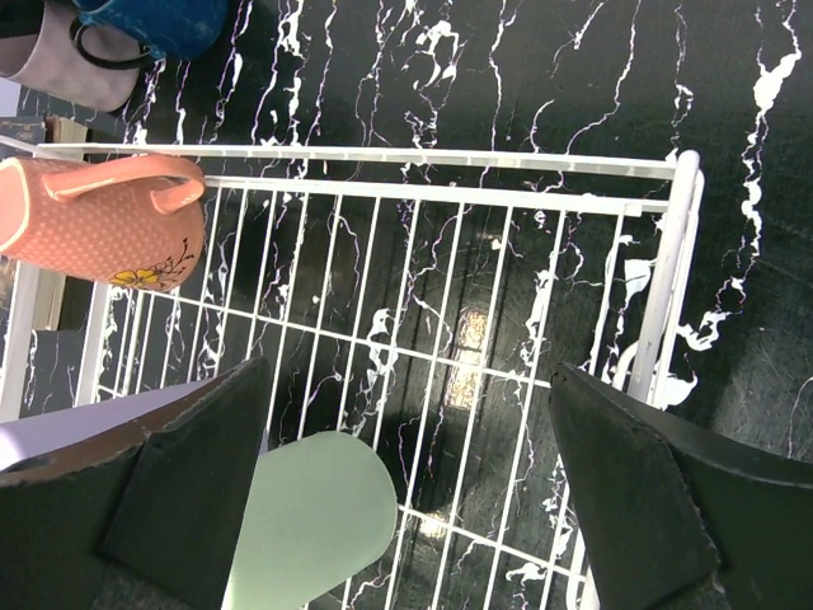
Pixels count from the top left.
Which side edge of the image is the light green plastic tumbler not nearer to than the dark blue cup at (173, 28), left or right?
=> left
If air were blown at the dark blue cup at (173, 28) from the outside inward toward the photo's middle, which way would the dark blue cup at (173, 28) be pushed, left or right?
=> right
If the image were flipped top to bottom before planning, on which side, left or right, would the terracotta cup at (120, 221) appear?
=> left
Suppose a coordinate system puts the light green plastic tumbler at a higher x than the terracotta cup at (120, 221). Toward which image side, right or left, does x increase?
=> right
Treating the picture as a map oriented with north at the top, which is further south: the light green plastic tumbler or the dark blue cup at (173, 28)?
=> the light green plastic tumbler
